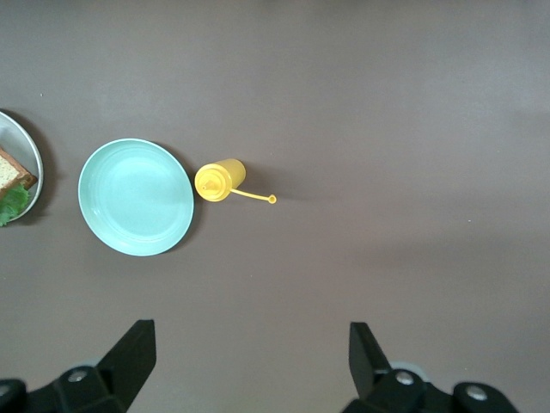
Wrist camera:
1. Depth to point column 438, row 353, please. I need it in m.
Around 0.600 m.
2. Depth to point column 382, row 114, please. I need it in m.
Around 0.518 m.
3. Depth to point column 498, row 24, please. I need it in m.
Around 0.481 m.
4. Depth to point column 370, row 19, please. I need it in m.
Around 0.491 m.
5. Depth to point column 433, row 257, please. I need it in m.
Around 0.562 m.
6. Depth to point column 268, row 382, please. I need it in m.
Around 0.638 m.
